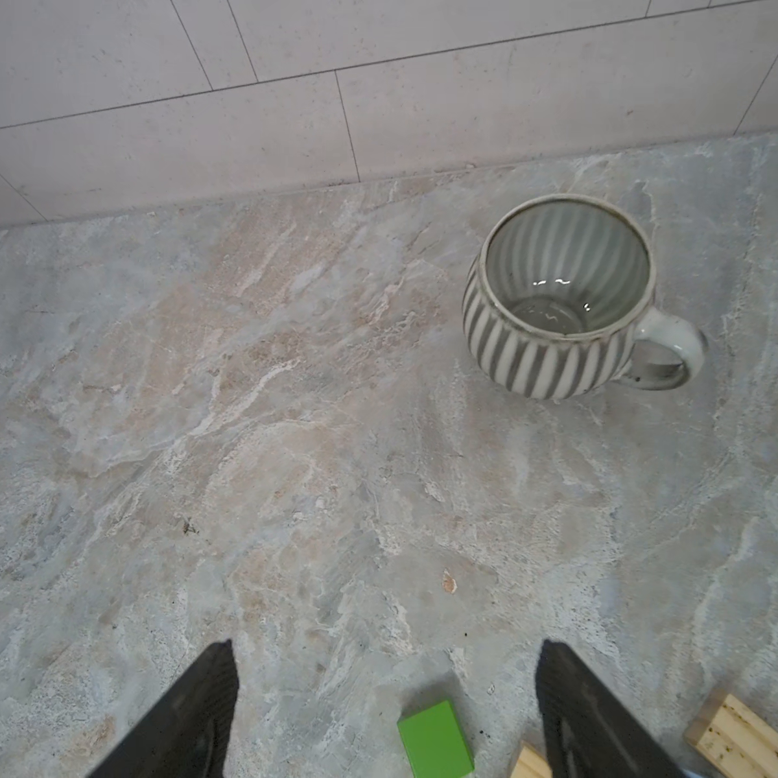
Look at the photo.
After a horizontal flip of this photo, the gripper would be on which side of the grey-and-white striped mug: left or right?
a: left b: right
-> b
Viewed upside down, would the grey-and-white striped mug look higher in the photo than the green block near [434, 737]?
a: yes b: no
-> b
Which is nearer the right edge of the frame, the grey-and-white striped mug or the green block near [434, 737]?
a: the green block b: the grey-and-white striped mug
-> b
